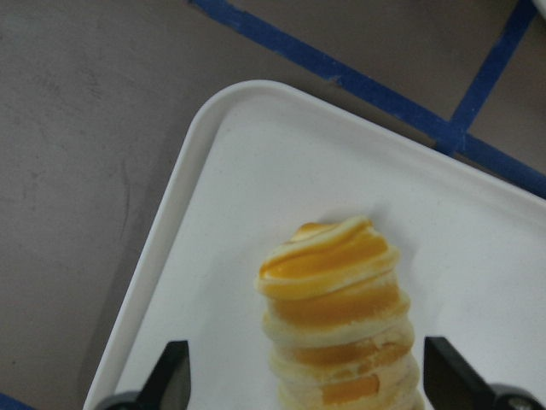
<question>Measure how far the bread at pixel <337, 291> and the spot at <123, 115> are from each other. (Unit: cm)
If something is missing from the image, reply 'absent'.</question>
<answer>12.9 cm.</answer>
